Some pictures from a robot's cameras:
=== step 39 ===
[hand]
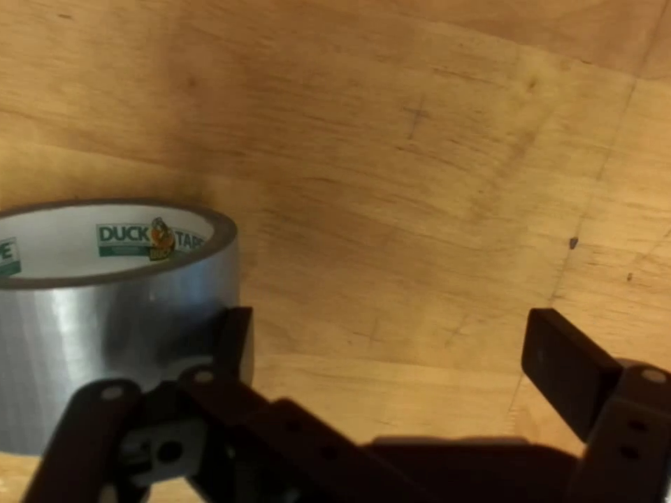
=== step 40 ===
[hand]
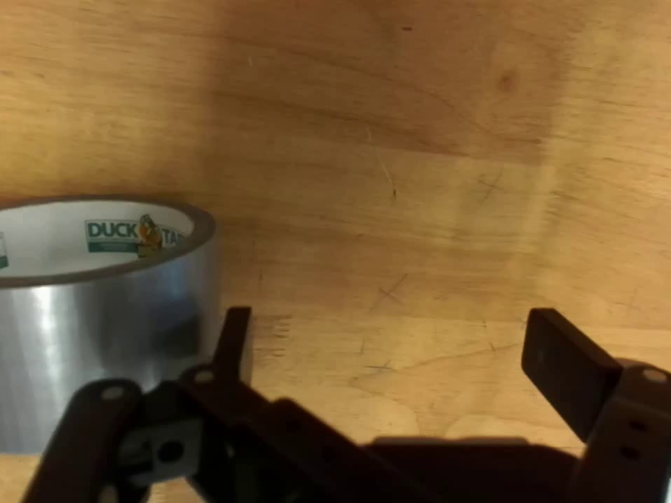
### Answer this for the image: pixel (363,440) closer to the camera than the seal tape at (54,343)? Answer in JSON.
{"answer": false}

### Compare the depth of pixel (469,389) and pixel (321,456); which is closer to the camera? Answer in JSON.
{"answer": "pixel (321,456)"}

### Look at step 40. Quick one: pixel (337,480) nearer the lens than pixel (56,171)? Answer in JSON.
{"answer": true}

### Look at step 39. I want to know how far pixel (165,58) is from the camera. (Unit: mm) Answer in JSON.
{"answer_mm": 183}

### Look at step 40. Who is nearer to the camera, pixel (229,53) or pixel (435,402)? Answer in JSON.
{"answer": "pixel (229,53)"}

